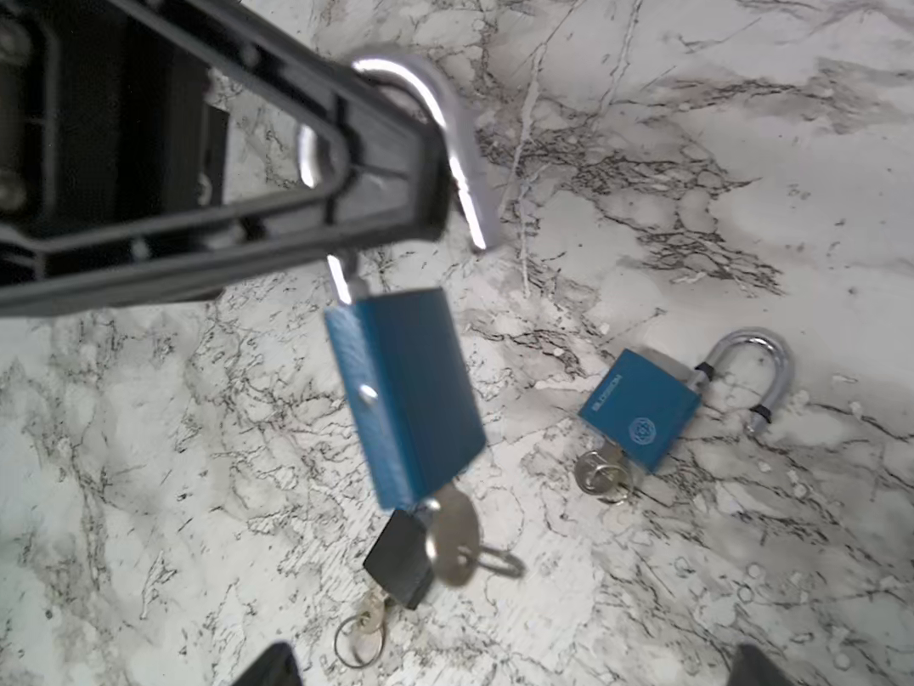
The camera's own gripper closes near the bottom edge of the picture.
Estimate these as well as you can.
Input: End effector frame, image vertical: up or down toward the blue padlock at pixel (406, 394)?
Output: Up
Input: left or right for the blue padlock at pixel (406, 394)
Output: Left
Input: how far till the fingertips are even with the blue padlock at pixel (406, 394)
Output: 1.0 inches
